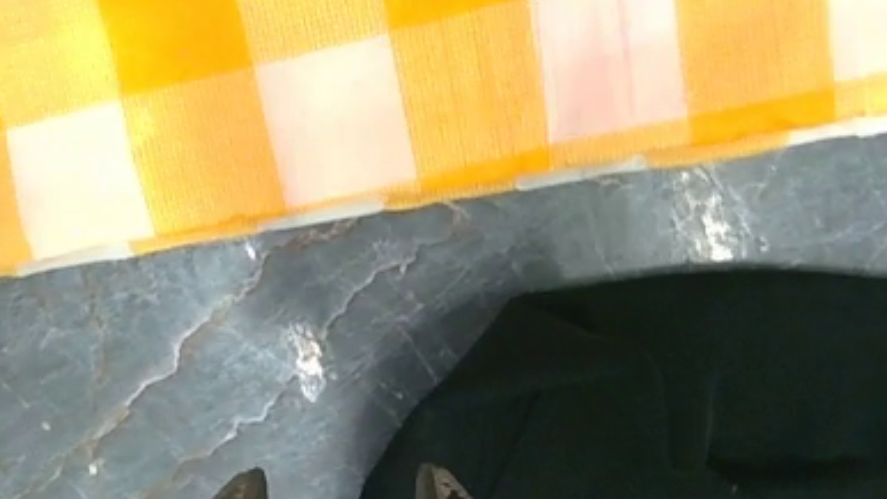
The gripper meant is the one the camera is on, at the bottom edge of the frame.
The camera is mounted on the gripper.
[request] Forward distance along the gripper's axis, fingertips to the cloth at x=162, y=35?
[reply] 70 millimeters
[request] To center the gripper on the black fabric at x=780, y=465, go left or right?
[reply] Right
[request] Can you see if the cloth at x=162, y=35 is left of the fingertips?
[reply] Yes
